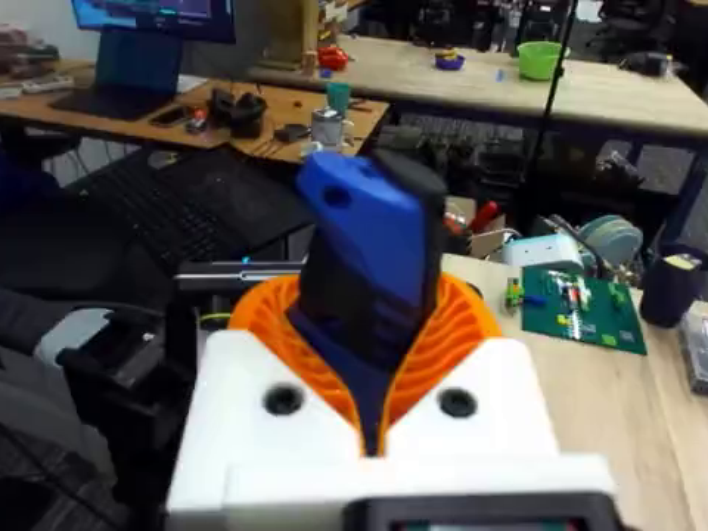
Prompt: depth from camera for the spot at [407, 67]
In m, please. Just the number.
Response: 2.47

Prompt: Where along the depth axis is the spot at [264, 158], counting from the camera in m? Just the number.
Response: 1.48

Prompt: Depth-wise, which is further back, the spot at [112, 260] or the spot at [707, 362]?
Response: spot at [112, 260]

Prompt: Please compute the straight-line distance between the spot at [216, 244] and the spot at [407, 67]. In m, please. Just the number.
Response: 1.85

Prompt: If you measured from the camera, would the spot at [654, 102] or the spot at [226, 126] be closer?
Response: spot at [226, 126]

Prompt: What is the direct line distance between the spot at [226, 126] and the spot at [707, 362] in m? Just the number.
Response: 1.39

Prompt: distance from camera to the spot at [216, 244] in m? Just the number.
Response: 0.92

